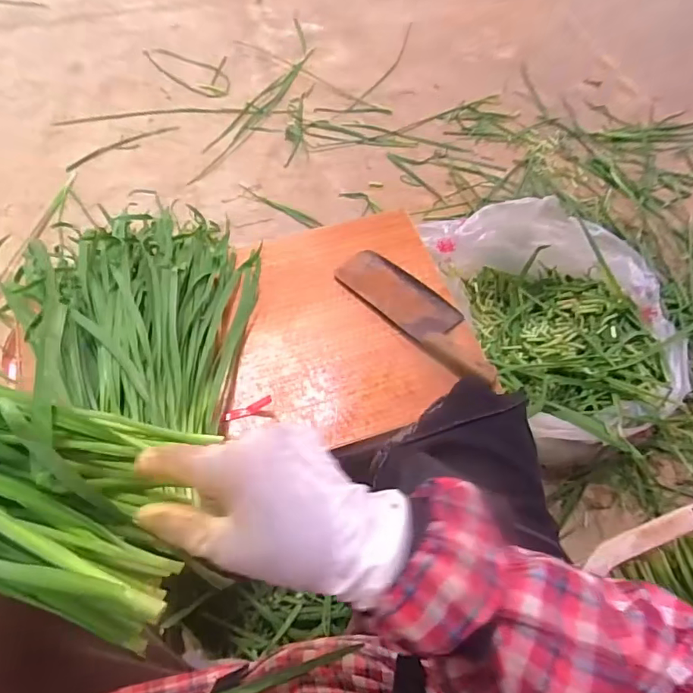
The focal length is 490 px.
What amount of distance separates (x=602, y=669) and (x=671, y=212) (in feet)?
4.383

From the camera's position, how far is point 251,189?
1251mm

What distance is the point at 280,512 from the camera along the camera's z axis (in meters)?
0.236

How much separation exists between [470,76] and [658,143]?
56.7 cm

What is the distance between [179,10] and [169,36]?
15.4 cm

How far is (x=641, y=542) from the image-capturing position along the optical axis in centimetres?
52.9

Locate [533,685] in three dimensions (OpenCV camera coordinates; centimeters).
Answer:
(9.1, 16.6, 23.4)

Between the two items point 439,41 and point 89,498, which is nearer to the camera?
point 89,498

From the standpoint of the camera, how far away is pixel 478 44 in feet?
5.335

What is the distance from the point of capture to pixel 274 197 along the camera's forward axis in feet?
4.043

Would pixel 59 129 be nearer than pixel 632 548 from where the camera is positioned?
No

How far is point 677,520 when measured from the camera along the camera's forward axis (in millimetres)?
526

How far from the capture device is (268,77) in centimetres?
144.9

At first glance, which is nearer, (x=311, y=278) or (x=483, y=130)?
(x=311, y=278)

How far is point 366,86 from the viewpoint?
4.818ft

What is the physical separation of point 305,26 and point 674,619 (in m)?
1.787

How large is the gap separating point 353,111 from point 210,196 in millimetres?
489

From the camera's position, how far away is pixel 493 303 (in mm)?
1042

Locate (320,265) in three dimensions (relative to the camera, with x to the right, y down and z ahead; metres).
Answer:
(-0.041, -0.122, 0.754)

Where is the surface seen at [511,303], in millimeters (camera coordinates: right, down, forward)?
(343, -88, 1037)

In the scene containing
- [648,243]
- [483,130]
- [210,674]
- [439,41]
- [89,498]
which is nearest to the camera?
[89,498]

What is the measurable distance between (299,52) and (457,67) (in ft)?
1.622

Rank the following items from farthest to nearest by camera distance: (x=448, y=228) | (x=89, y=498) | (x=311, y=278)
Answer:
1. (x=448, y=228)
2. (x=311, y=278)
3. (x=89, y=498)
